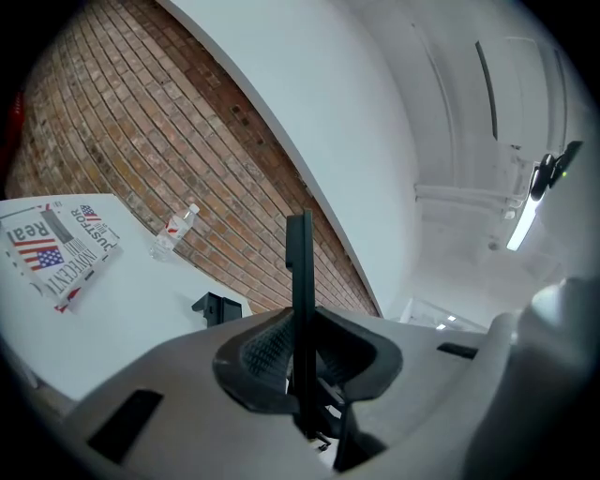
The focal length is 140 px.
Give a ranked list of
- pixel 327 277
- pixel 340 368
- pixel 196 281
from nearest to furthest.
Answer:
pixel 340 368 → pixel 196 281 → pixel 327 277

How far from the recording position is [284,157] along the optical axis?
67.5cm

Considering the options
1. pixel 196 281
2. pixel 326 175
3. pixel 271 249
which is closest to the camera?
pixel 196 281

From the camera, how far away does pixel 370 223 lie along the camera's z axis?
3.338 feet

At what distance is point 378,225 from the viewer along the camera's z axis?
1095 mm

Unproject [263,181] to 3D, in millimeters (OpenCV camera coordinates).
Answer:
(-181, -282, 652)

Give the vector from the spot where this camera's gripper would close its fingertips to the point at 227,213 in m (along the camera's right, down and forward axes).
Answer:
(-0.341, -0.170, 0.485)

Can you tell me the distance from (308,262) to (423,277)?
11.214 feet

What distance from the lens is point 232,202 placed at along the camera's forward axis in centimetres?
59.8

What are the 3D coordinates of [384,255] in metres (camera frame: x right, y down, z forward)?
(0.856, 0.169, 1.322)

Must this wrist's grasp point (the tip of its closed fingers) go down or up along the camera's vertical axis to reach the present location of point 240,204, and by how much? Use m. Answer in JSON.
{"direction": "up", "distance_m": 0.212}

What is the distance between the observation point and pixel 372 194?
949 mm

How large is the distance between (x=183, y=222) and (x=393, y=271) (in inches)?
80.57

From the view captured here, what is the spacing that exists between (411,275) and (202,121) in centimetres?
358.5

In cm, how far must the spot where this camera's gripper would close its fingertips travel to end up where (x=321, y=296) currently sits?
109.5

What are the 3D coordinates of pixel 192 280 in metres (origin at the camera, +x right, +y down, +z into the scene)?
(-0.421, 0.163, 0.462)

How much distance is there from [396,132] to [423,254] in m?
2.656

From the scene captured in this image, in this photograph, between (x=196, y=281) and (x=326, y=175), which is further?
(x=326, y=175)

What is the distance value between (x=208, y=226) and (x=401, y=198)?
1.694 meters

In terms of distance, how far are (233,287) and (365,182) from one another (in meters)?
1.027

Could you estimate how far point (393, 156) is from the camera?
3.391ft

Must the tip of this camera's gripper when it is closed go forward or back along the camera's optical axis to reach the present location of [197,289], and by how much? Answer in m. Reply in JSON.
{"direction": "forward", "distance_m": 0.334}

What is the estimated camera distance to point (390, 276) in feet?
5.218

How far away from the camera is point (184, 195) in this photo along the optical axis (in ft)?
1.561

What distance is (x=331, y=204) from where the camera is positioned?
0.741 metres

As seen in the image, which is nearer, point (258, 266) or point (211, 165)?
point (211, 165)

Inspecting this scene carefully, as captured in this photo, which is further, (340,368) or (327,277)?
(327,277)
